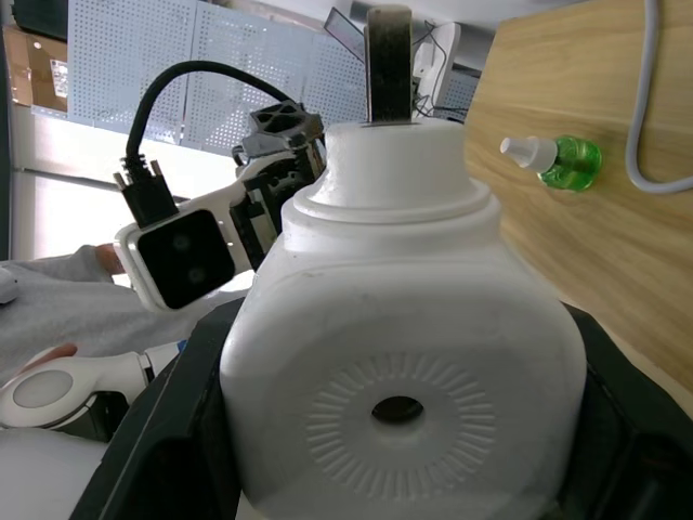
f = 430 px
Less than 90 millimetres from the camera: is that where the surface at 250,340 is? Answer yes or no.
Yes.
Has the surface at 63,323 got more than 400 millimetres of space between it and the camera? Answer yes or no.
Yes.
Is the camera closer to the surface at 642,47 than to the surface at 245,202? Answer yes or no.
No.
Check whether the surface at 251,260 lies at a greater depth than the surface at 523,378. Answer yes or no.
Yes.
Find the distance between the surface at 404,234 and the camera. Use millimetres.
62 millimetres.
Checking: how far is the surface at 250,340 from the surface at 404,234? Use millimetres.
27 millimetres.
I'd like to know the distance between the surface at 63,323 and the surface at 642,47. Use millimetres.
892 millimetres.
